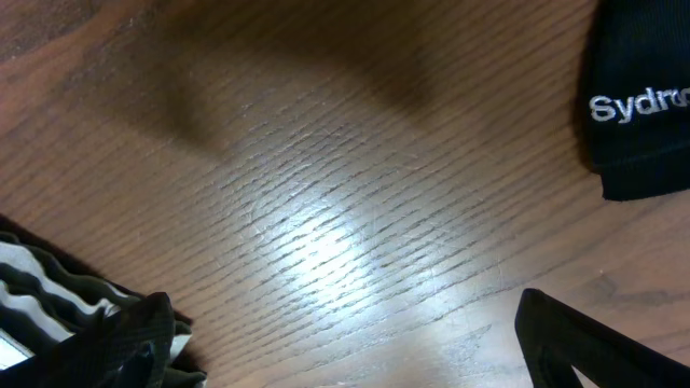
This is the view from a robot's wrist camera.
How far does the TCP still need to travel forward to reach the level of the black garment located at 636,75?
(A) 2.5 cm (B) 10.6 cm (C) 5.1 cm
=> C
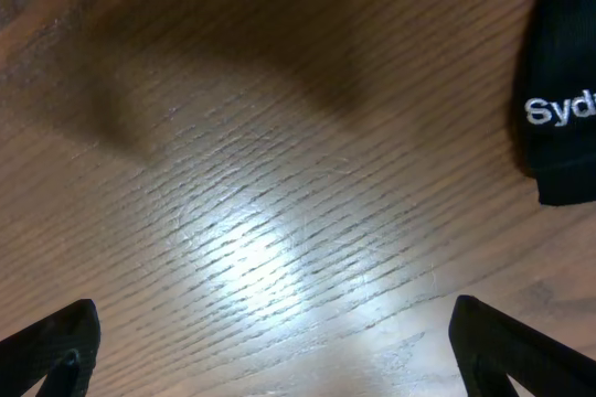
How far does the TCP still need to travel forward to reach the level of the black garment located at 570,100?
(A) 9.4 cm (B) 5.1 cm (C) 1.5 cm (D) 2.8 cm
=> B
